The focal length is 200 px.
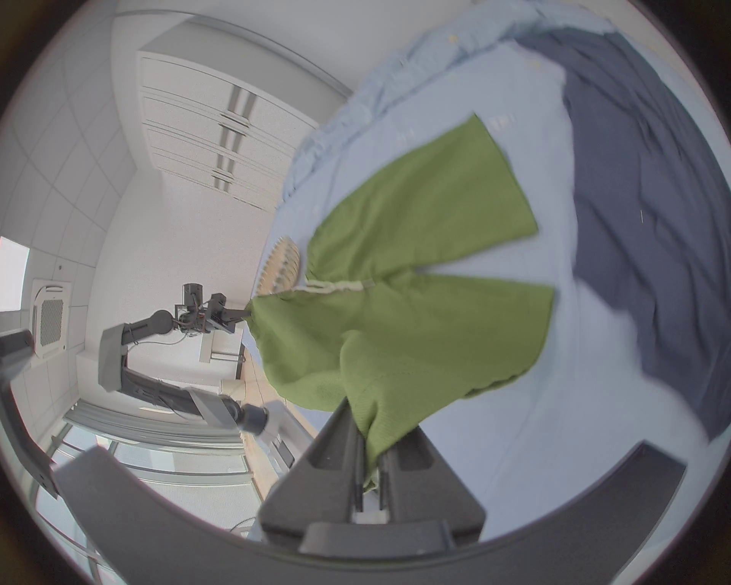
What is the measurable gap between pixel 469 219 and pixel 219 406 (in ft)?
2.073

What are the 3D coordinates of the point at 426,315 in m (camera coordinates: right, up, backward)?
(0.072, -0.026, -0.222)

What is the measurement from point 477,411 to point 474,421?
0.011 meters

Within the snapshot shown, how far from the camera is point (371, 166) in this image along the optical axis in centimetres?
45.4

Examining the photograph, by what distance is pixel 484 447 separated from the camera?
0.499 feet

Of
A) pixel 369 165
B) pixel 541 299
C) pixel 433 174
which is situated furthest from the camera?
pixel 369 165

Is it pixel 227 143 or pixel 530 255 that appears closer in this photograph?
pixel 530 255

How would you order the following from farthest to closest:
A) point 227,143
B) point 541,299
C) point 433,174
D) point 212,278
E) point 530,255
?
point 212,278
point 227,143
point 433,174
point 530,255
point 541,299

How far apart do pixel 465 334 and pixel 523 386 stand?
79 mm

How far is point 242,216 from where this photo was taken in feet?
7.882

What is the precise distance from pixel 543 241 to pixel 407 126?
42.1 cm

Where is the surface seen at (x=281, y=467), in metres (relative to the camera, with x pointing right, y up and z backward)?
(-0.198, -0.413, -0.352)

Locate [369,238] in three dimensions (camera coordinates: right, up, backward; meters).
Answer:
(0.008, 0.095, -0.333)

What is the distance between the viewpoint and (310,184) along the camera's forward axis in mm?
834

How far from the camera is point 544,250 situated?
0.514 ft

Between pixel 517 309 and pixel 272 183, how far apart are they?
226.0 centimetres

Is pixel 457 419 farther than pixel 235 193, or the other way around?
pixel 235 193

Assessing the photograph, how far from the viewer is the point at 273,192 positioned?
74.91 inches

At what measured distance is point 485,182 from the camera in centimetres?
22.1

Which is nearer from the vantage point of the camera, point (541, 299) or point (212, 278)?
point (541, 299)

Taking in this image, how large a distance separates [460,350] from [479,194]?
20.5 centimetres

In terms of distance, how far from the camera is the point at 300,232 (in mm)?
715

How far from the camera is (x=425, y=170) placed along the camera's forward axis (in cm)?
29.0
